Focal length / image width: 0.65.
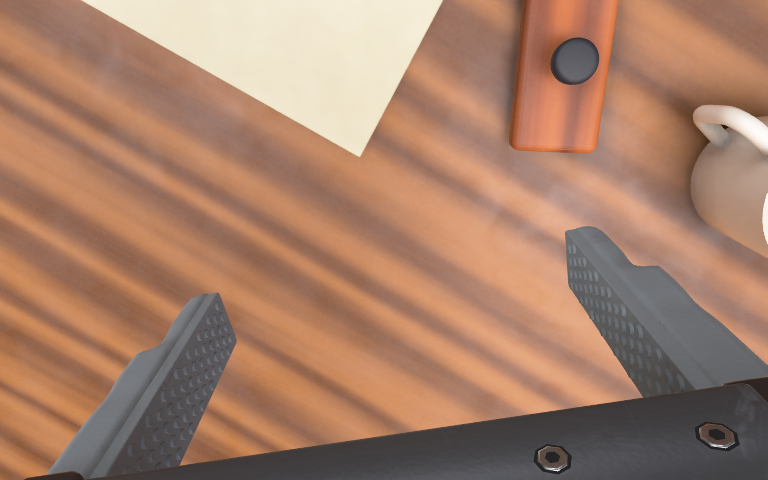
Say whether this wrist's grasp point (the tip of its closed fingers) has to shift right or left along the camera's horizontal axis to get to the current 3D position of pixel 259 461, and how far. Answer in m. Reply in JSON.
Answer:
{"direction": "left", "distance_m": 0.021}

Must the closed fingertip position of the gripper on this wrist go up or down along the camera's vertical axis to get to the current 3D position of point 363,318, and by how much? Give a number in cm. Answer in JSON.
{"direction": "down", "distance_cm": 5.2}

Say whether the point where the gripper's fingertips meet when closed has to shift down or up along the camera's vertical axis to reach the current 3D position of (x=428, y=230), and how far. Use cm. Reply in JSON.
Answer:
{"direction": "up", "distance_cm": 2.3}

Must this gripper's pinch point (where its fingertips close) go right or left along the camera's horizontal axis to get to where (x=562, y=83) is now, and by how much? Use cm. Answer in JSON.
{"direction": "right", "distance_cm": 11.9}

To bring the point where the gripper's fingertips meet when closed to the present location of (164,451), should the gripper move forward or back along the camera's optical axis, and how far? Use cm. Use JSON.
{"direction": "back", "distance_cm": 4.6}

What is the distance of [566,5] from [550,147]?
9.2 cm

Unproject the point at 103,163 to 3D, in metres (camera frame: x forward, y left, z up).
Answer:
(0.421, 0.233, 0.064)

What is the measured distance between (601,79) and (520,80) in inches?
2.10

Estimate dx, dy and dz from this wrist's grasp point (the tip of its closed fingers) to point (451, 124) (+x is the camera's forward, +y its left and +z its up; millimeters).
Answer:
(219, -48, 103)

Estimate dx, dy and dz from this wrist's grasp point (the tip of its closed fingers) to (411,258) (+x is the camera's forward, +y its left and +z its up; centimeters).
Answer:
(25.2, -2.0, 0.0)

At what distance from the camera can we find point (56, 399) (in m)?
0.495

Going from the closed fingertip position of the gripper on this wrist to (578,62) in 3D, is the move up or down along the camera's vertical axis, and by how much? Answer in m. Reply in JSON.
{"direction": "up", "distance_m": 0.125}

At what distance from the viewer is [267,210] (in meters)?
0.418

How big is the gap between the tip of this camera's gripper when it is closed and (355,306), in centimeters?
27.4

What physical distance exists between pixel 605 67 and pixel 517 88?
0.058 meters

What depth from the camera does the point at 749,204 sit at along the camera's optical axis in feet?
0.983

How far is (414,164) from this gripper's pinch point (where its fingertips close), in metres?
0.243

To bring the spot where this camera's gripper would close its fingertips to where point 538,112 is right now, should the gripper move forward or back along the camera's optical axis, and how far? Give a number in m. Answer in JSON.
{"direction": "forward", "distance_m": 0.187}

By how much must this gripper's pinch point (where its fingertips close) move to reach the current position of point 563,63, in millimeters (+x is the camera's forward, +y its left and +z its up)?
(149, -108, 125)

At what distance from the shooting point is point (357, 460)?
7.3cm
